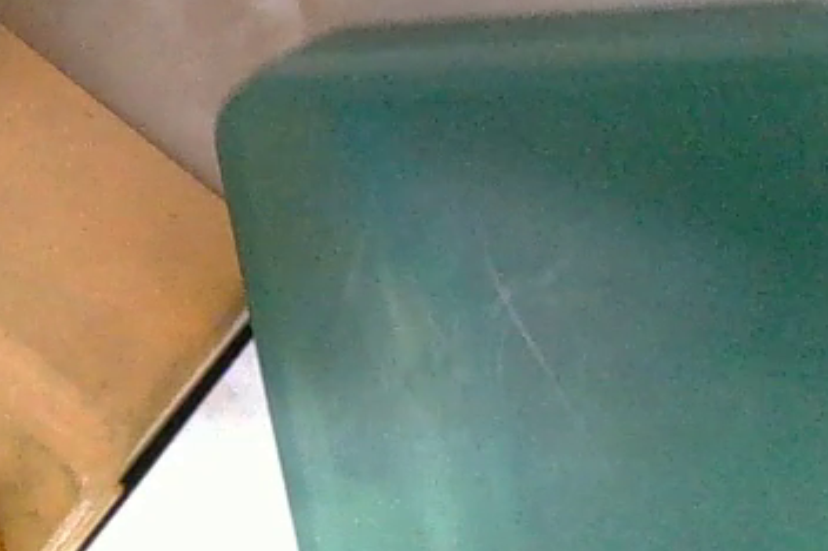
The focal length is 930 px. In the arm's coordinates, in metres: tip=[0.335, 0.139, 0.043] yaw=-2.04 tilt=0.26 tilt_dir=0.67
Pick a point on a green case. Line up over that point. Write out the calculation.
Green case: at (584, 267)
Going straight down, the gripper lands at: (474, 457)
Gap right in the picture: about 0.011 m
Gap up in the picture: about 0.025 m
Picture right, in the arm's axes = (cos(yaw), sin(yaw)) = (cos(-2.04), sin(-2.04)) = (-0.452, -0.892)
Picture up, in the arm's axes = (-sin(yaw), cos(yaw)) = (0.892, -0.452)
Move = gap right * picture right + gap up * picture up = 0.011 * (-0.452, -0.892) + 0.025 * (0.892, -0.452) = (0.017, -0.021) m
New position = tip + move = (0.335, 0.139) + (0.017, -0.021) = (0.352, 0.118) m
Length of the move = sqrt(0.017^2 + (-0.021)^2) = 0.027 m
Lined up before the move (within 0.02 m)? 0.027 >= 0.02, so no
